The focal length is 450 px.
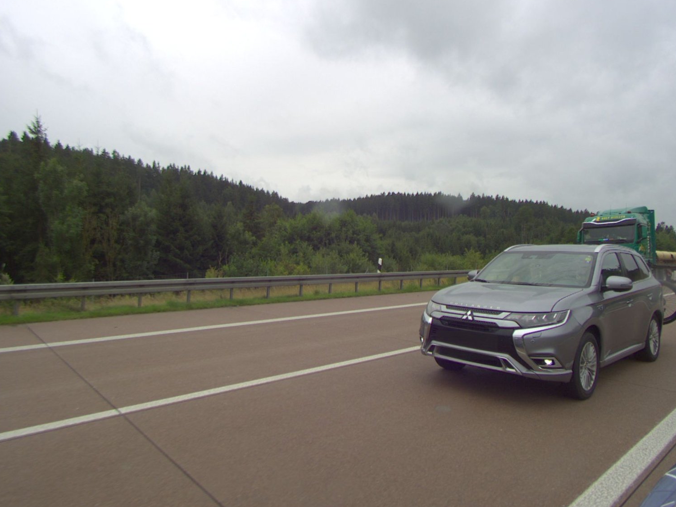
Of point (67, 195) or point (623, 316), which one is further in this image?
point (67, 195)

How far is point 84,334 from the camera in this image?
25.5 feet

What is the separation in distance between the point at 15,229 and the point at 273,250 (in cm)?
2212

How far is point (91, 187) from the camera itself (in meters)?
41.9

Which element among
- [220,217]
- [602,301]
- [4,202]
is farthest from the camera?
[220,217]

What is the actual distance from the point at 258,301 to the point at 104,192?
37678mm

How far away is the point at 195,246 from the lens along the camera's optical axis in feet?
167

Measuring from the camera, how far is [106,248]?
146ft

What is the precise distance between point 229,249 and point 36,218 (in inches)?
920

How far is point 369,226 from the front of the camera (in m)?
44.1

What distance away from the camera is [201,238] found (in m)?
52.0

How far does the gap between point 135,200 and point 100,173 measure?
5073 millimetres

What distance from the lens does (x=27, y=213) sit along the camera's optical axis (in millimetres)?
36947

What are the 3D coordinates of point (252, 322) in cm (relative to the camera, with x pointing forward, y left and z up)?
(929, 179, -139)

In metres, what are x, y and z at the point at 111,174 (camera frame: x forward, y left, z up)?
(43.51, 22.57, 7.61)

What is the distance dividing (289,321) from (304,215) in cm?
3187

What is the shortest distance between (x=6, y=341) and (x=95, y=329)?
1451mm

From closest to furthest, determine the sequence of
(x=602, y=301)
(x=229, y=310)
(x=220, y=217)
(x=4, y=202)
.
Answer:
1. (x=602, y=301)
2. (x=229, y=310)
3. (x=4, y=202)
4. (x=220, y=217)

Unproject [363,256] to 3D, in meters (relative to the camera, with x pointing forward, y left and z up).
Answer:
(38.61, -2.13, -0.29)

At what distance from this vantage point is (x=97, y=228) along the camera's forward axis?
140ft

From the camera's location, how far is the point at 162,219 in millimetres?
50573

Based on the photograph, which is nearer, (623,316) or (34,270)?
(623,316)

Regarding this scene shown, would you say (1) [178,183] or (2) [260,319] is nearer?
(2) [260,319]
